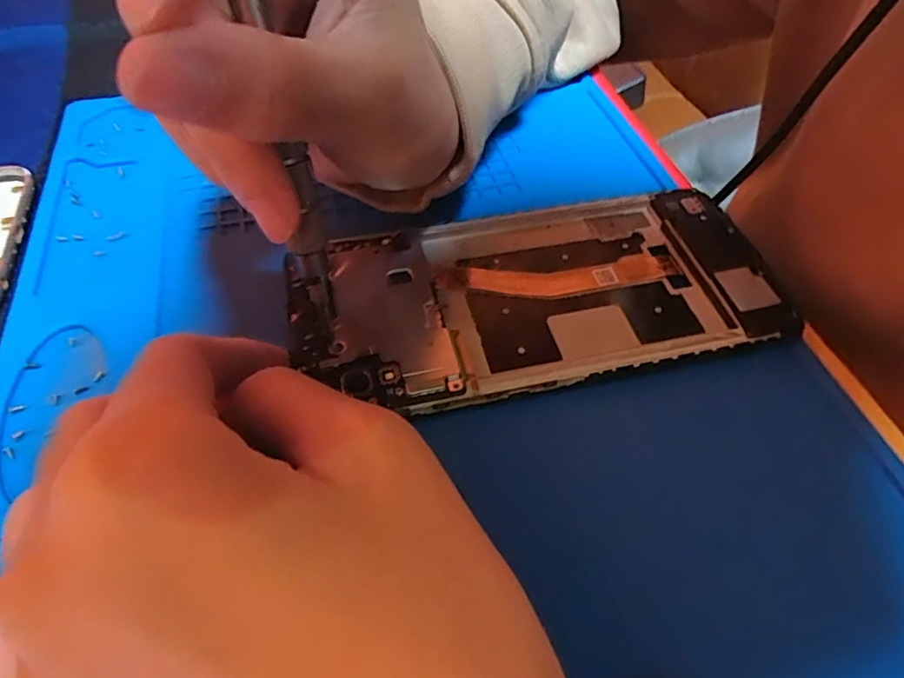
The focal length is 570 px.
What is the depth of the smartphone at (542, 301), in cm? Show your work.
Edges: (291, 347), (769, 277)
Physical span parallel to the image plane ≈ 15.0 cm
Apparent span = √((769 − 291)² + (347 − 277)²) = 483 px
Distance from the camera = focal length × physical span ÷ apparent span = 570 × 15.0 ÷ 483 = 17.7 cm
